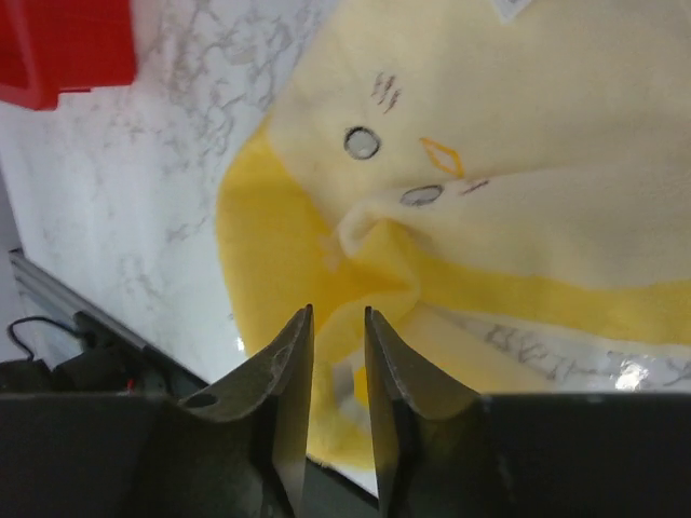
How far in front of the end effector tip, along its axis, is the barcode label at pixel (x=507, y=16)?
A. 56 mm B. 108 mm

B.

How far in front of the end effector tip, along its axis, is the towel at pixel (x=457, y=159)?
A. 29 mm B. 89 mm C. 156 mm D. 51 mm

B.

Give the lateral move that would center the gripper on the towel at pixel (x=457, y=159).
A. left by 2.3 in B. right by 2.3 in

B.

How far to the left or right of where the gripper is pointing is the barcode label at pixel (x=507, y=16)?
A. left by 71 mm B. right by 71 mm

B.

